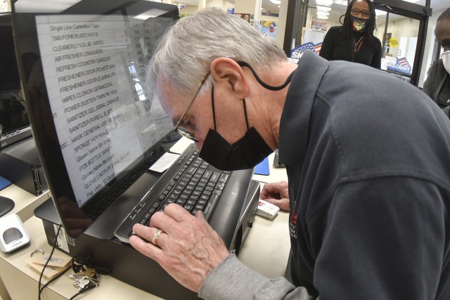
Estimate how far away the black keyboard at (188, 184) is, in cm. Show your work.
Edges: (142, 224), (207, 163)
True span ~ 21.6 cm
Span in pixels = sqrt((207 - 142)**2 + (224 - 163)**2) = 89 px
Focal length ~ 310 px
Depth = focal length * true span / span in pixels = 310 * 21.6 / 89 = 75.2 cm
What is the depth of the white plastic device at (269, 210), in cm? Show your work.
Edges: (257, 205), (277, 214)
True span ~ 6.1 cm
Span in pixels = sqrt((277 - 257)**2 + (214 - 205)**2) = 22 px
Depth = focal length * true span / span in pixels = 310 * 6.1 / 22 = 86.0 cm
